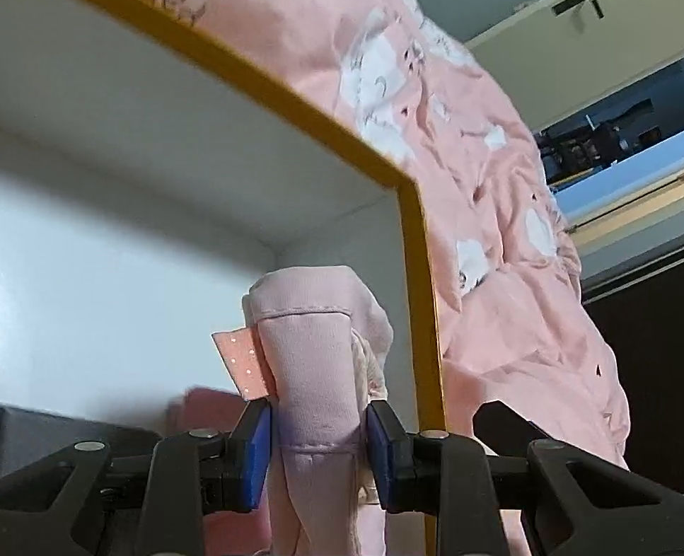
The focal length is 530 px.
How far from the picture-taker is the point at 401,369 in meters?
0.258

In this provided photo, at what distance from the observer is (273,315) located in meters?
0.149

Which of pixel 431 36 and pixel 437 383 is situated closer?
pixel 437 383

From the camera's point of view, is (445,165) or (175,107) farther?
(445,165)

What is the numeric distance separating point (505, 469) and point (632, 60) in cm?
251.5

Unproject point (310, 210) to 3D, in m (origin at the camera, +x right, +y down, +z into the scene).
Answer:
(-0.018, -0.039, 0.305)

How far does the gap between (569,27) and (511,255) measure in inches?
65.37

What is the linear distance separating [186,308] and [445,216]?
34.8 cm

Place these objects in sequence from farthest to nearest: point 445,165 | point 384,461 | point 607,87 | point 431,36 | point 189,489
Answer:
point 607,87 → point 431,36 → point 445,165 → point 384,461 → point 189,489

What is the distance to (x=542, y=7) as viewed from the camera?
1.755 metres

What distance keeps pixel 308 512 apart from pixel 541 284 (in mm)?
579

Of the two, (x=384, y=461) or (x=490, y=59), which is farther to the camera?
(x=490, y=59)

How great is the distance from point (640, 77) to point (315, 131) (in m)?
2.506

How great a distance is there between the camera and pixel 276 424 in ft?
0.465

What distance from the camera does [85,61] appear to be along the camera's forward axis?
0.604 feet

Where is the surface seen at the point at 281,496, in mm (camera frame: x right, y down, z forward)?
(-17, 62, 140)

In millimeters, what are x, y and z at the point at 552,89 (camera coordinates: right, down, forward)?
(948, -848, 2142)

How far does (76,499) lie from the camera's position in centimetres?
7.1

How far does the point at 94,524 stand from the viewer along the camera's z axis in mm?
72

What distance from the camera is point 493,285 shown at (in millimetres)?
549

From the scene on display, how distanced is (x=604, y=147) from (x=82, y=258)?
15.237ft

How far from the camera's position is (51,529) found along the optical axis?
2.35 inches

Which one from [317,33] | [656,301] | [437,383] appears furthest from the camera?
[656,301]
